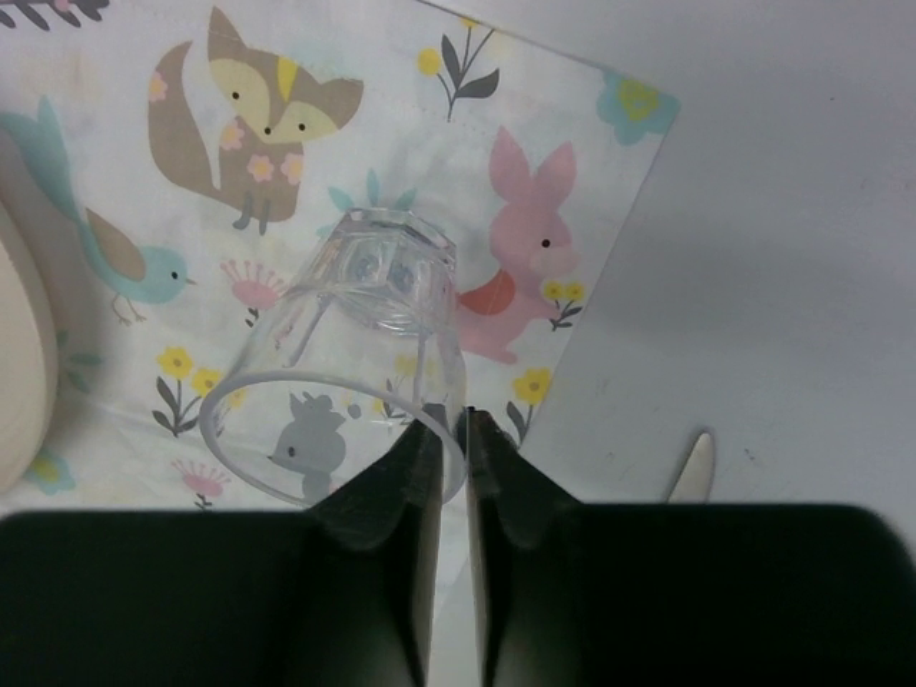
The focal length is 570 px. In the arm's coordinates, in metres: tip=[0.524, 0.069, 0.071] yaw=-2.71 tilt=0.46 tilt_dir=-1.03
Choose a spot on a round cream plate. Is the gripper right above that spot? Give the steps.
Round cream plate: at (23, 435)
Where the gripper would land: (464, 335)
Gap right in the picture ~ -0.175 m
Gap up in the picture ~ -0.041 m
Picture right, in the arm's axes = (cos(yaw), sin(yaw)) = (cos(-2.71), sin(-2.71)) = (-0.908, -0.418)
Picture up, in the arm's axes = (-sin(yaw), cos(yaw)) = (0.418, -0.908)
Move = gap right * picture right + gap up * picture up = -0.175 * (-0.908, -0.418) + (-0.041) * (0.418, -0.908) = (0.142, 0.110) m
Goal = tip + move = (0.524, 0.069) + (0.142, 0.110) = (0.666, 0.179) m
Length of the move = sqrt(0.142**2 + 0.110**2) = 0.180 m
Lined up (within 0.02 m)? 0.180 >= 0.02, so no
